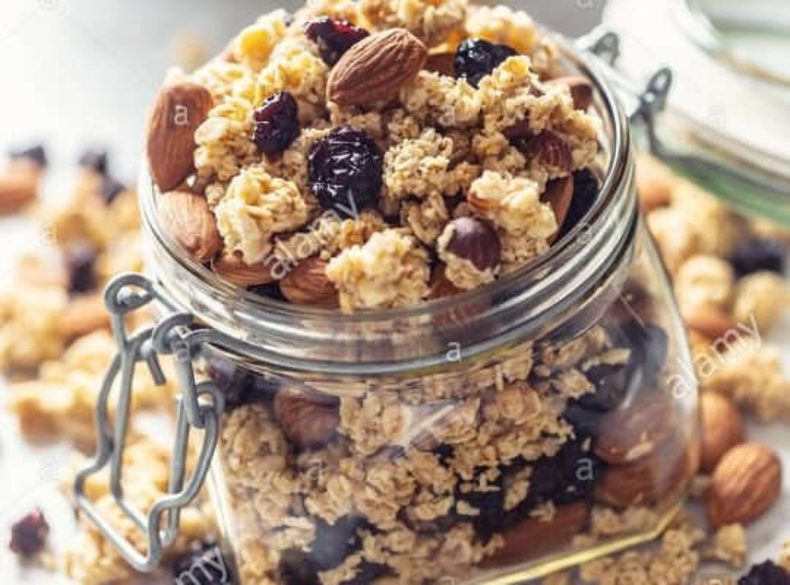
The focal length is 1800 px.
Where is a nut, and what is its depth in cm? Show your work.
Location: (174, 132)
Opposite edges: (161, 190), (187, 82)
Size in pixels = sqrt((187 - 161)^2 + (190 - 82)^2) = 111 px
True size ≈ 2.2 cm
Depth = focal length * true size / size in pixels = 1800 * 2.2 / 111 = 35.7 cm
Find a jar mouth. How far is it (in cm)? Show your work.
Location: (376, 326)
Opposite edges: (205, 322), (635, 208)
Size in pixels = sqrt((635 - 205)^2 + (322 - 208)^2) = 445 px
True size ≈ 8.5 cm
Depth = focal length * true size / size in pixels = 1800 * 8.5 / 445 = 34.4 cm
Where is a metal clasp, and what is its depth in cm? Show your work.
Location: (189, 417)
Opposite edges: (145, 569), (157, 285)
Size in pixels = sqrt((157 - 145)^2 + (569 - 285)^2) = 284 px
True size ≈ 5.9 cm
Depth = focal length * true size / size in pixels = 1800 * 5.9 / 284 = 37.4 cm
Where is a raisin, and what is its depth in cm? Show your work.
Location: (345, 170)
Opposite edges: (344, 126), (347, 215)
Size in pixels = sqrt((347 - 344)^2 + (215 - 126)^2) = 89 px
True size ≈ 1.7 cm
Depth = focal length * true size / size in pixels = 1800 * 1.7 / 89 = 34.4 cm
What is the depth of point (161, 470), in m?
0.424
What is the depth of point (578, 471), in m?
0.369
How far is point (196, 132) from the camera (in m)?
0.352
